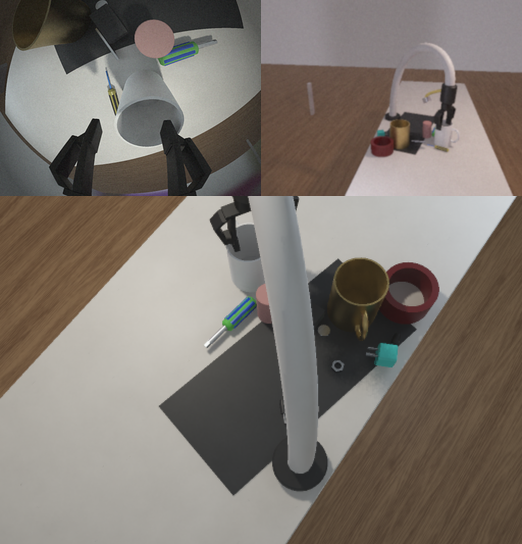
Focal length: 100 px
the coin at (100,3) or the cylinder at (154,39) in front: the cylinder
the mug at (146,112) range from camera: 19.6 centimeters
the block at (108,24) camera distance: 12.3 centimeters
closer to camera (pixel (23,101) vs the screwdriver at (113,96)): the screwdriver at (113,96)
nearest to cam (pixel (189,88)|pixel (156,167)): pixel (189,88)
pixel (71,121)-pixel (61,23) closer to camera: pixel (61,23)
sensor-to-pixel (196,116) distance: 22.5 centimeters
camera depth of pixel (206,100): 20.2 centimeters
